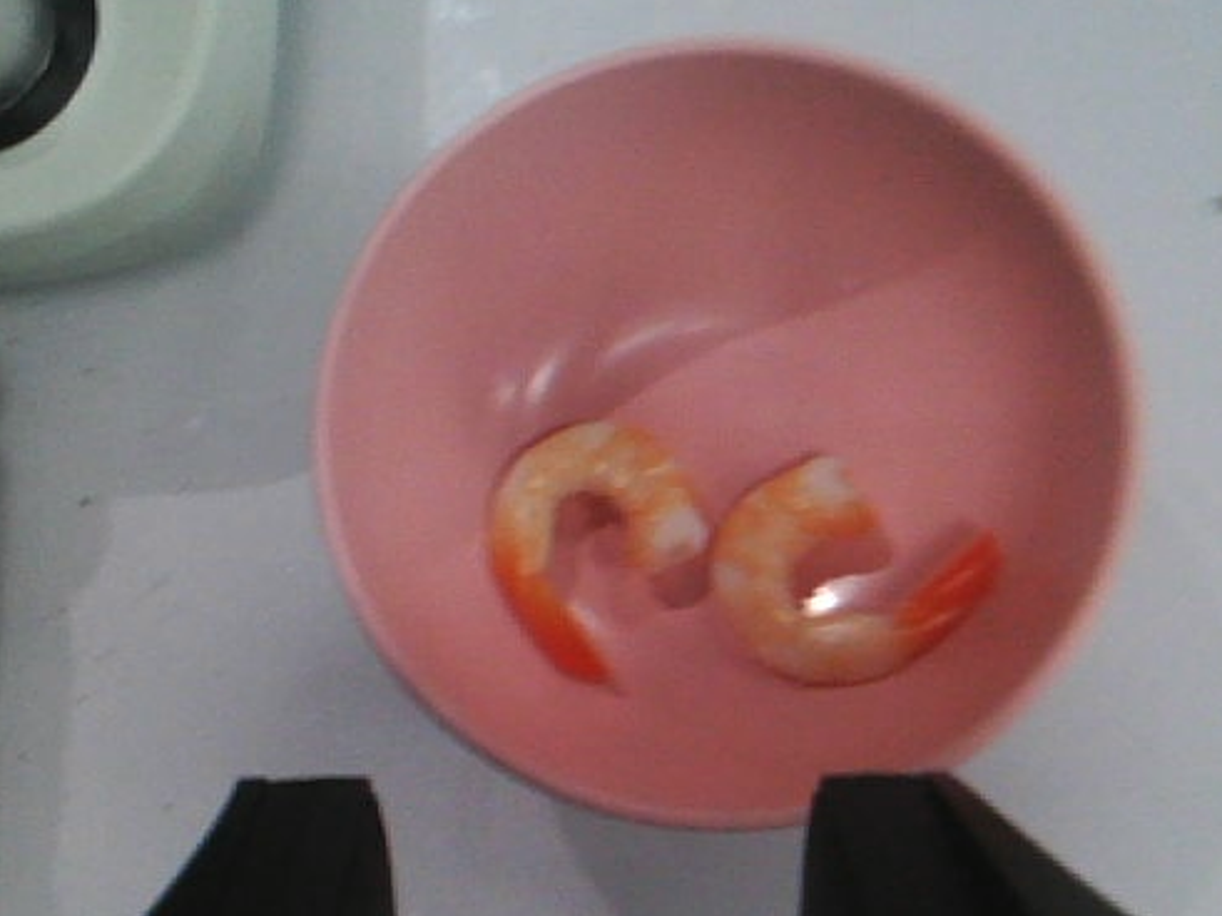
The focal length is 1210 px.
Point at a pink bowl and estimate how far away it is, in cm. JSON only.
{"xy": [750, 250], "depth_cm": 24.1}
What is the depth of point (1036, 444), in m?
0.21
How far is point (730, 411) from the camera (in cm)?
24.6
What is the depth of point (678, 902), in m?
0.24
